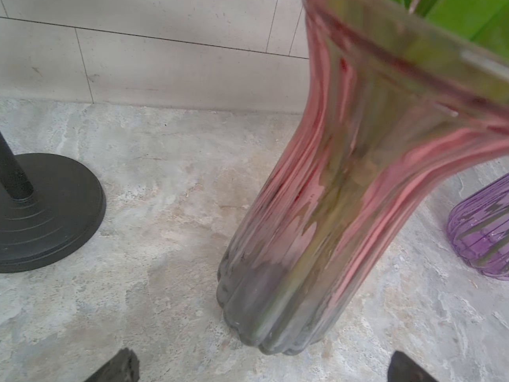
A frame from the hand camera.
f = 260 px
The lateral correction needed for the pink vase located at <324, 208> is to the right.
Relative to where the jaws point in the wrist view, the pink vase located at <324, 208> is 3.4 cm up.
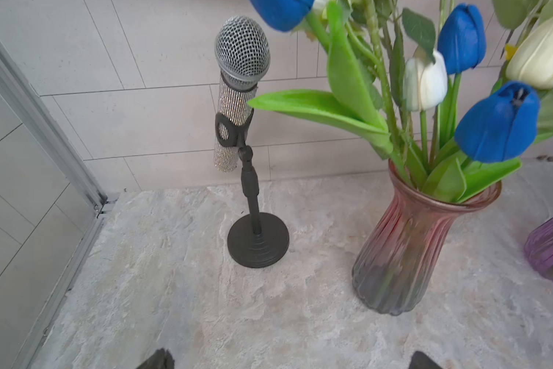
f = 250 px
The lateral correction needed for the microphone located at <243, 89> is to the left.
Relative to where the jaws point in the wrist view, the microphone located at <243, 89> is 8.4 cm up.
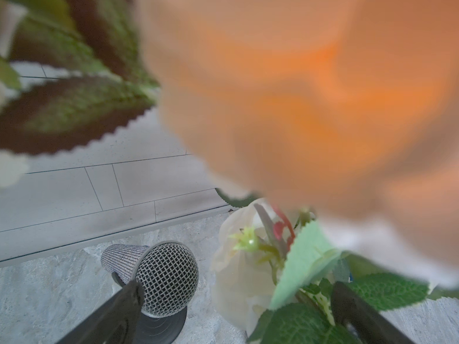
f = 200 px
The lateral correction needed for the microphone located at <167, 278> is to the left.
